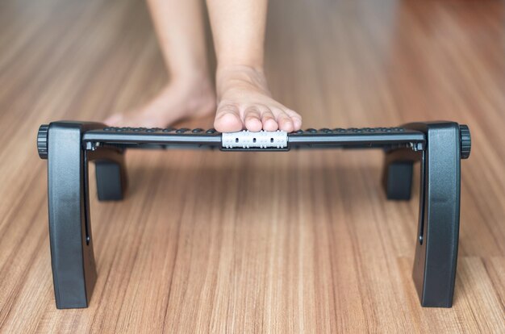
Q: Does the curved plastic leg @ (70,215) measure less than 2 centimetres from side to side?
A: No
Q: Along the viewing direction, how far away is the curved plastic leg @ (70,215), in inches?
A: 44.8 inches
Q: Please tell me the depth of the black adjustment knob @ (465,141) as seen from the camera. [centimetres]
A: 113.8 centimetres
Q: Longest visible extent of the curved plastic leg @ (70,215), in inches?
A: 7.9 inches
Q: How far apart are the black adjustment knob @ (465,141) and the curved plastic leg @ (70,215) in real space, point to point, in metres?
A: 0.434 metres
